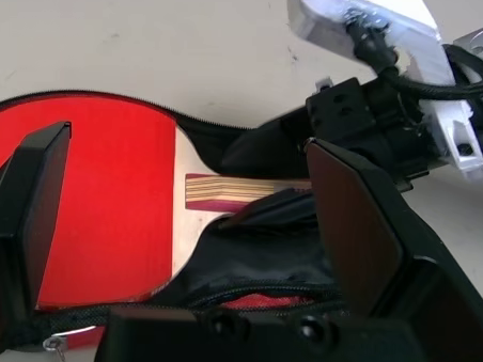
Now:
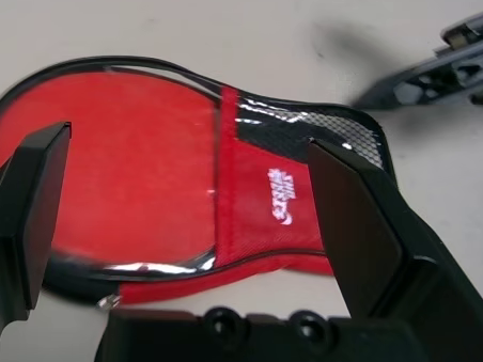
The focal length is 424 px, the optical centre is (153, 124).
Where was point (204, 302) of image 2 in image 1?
hidden
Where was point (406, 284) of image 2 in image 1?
on the gripper
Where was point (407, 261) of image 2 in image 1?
on the gripper
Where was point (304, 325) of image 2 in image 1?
on the gripper
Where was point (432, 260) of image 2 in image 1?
on the gripper
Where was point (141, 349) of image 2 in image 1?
on the gripper
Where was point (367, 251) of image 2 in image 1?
on the gripper
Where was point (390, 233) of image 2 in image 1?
on the gripper
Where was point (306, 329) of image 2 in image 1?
on the gripper
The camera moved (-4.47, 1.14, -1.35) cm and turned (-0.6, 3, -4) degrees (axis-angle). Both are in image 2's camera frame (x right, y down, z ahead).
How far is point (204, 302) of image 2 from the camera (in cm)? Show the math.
In image 1: hidden, so can't triangulate
Estimated depth: about 23.1 cm
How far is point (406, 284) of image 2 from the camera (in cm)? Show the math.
In image 1: it moves with the camera, so can't triangulate
Estimated depth: about 8.0 cm
